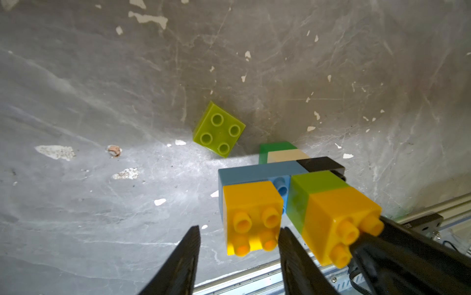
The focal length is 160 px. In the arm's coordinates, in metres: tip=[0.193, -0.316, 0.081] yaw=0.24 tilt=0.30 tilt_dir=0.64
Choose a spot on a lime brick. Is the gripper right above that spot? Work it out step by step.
Lime brick: pixel (218, 130)
Going straight down, the gripper lands at: (236, 237)
Offset right in the picture ≈ 0.001 m
Offset up in the picture ≈ 0.045 m
Picture right, in the arm's axes = (cos(yaw), sin(yaw)) = (cos(0.24), sin(0.24)) = (0.971, 0.238)
Picture up, in the arm's axes = (-sin(yaw), cos(yaw)) = (-0.238, 0.971)
Move = offset right × picture right + offset up × picture up = 0.001 × (0.971, 0.238) + 0.045 × (-0.238, 0.971) = (-0.010, 0.044) m
Target = tip + move = (0.193, -0.316) + (-0.010, 0.044) = (0.183, -0.272) m
Distance to move = √((-0.010)² + 0.044²) = 0.045 m
Lined up (within 0.02 m)? 0.045 ≥ 0.02, so no
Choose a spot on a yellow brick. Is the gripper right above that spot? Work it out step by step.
Yellow brick: pixel (252, 205)
Going straight down, the gripper lands at: (236, 237)
Offset right in the picture ≈ 0.008 m
Offset up in the picture ≈ 0.022 m
Picture right, in the arm's axes = (cos(yaw), sin(yaw)) = (cos(0.24), sin(0.24)) = (0.971, 0.238)
Picture up, in the arm's axes = (-sin(yaw), cos(yaw)) = (-0.238, 0.971)
Move = offset right × picture right + offset up × picture up = 0.008 × (0.971, 0.238) + 0.022 × (-0.238, 0.971) = (0.003, 0.023) m
Target = tip + move = (0.193, -0.316) + (0.003, 0.023) = (0.196, -0.293) m
Distance to move = √(0.003² + 0.023²) = 0.023 m
Lined up (within 0.02 m)? 0.023 ≥ 0.02, so no
